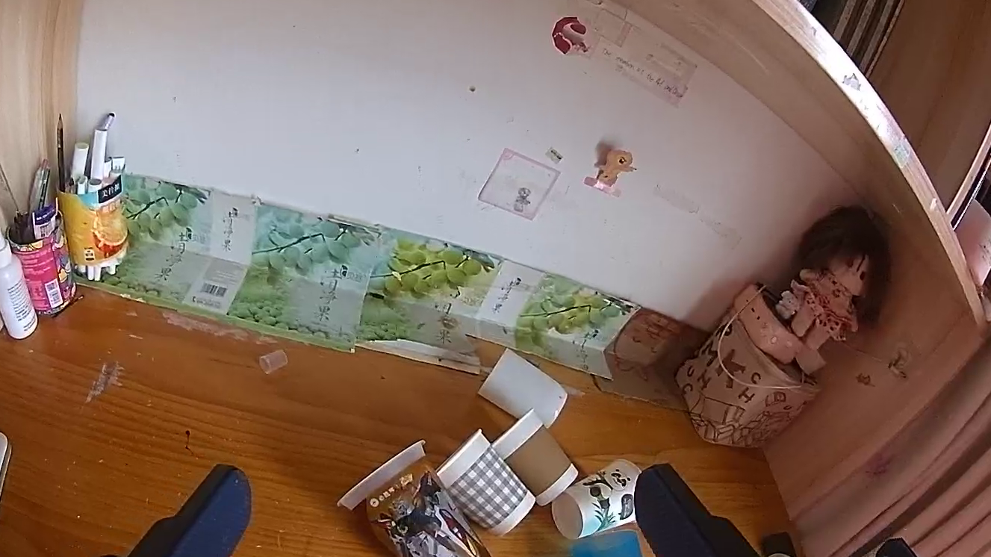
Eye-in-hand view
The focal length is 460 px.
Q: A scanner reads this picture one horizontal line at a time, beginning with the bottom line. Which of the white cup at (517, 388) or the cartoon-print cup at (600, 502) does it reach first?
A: the cartoon-print cup
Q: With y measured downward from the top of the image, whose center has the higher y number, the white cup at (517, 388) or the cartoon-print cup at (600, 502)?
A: the cartoon-print cup
